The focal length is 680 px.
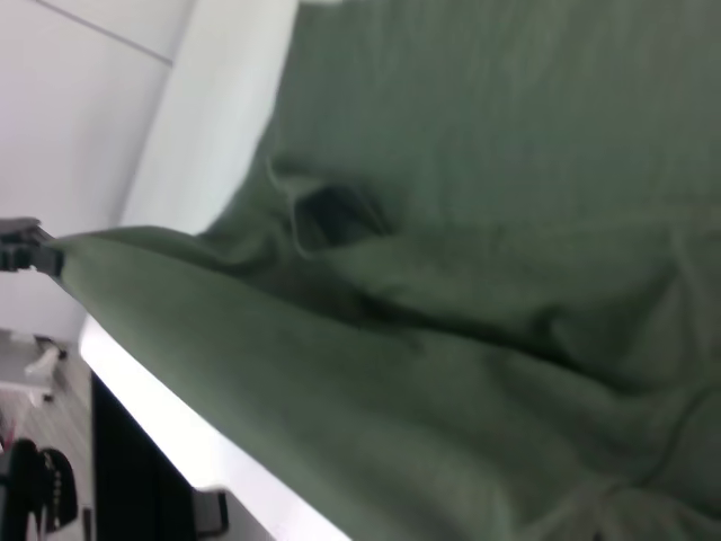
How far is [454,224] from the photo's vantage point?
0.421 meters

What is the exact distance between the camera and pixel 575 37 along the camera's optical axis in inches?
15.47

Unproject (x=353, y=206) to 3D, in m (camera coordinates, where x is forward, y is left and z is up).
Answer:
(0.501, 0.010, 0.048)

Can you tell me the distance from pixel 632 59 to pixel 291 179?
29.2 centimetres

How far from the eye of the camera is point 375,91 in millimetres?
530

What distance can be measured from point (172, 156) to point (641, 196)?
2.005ft

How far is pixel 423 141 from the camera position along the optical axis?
0.469m

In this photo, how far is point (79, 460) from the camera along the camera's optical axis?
8.984ft

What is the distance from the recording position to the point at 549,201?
375 millimetres

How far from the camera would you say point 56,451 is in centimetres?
210.3

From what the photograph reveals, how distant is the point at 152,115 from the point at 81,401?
89.59 inches

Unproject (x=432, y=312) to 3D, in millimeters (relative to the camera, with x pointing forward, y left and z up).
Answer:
(400, -38, -24)

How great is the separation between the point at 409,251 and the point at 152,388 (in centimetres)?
38.6

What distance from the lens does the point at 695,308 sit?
301 millimetres

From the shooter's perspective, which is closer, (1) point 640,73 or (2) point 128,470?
(1) point 640,73

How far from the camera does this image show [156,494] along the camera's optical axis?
92.5 cm

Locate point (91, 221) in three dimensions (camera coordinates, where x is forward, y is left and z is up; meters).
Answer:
(0.910, 0.365, 0.067)

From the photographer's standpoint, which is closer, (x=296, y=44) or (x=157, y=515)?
(x=296, y=44)

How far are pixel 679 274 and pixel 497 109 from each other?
0.165 metres

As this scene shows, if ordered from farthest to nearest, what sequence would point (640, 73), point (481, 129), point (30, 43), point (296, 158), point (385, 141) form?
point (30, 43) > point (296, 158) > point (385, 141) > point (481, 129) > point (640, 73)

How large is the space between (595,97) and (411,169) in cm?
13.5

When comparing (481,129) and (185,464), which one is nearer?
(481,129)

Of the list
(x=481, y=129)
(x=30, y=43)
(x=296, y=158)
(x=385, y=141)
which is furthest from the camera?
(x=30, y=43)
